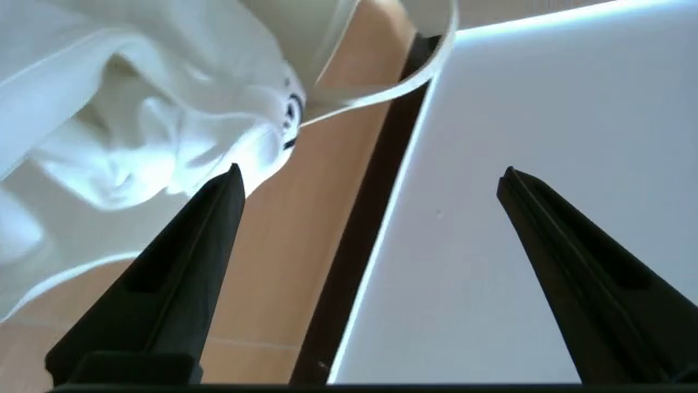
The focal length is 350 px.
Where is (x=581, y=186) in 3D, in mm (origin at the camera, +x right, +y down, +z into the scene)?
(386, -20, 574)

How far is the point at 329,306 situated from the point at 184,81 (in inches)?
26.08

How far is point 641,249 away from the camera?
49.6 cm

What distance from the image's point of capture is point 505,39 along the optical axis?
77.1 cm

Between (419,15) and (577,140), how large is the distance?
508 mm

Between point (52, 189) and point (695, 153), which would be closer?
point (52, 189)

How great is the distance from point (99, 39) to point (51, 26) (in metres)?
0.019

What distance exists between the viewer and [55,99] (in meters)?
0.166

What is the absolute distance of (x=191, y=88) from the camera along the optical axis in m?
0.209

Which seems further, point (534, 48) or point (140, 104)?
point (534, 48)

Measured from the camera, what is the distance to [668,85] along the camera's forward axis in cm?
55.4

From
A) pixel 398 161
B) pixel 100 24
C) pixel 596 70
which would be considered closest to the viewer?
pixel 100 24

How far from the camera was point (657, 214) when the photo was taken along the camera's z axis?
0.501m

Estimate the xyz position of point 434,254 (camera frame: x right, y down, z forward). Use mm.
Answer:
(170, 110, 688)

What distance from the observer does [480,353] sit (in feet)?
1.879

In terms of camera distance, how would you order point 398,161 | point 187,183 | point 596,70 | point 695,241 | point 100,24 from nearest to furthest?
point 100,24 → point 187,183 → point 695,241 → point 596,70 → point 398,161

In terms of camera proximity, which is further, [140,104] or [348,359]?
[348,359]

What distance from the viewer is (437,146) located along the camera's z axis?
2.557 ft

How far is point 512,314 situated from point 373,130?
509 millimetres

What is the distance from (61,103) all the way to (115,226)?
0.344ft

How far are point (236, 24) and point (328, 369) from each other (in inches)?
26.92

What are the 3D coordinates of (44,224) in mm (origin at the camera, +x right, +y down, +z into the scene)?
(-185, 16, 212)

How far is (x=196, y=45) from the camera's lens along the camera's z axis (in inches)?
8.51
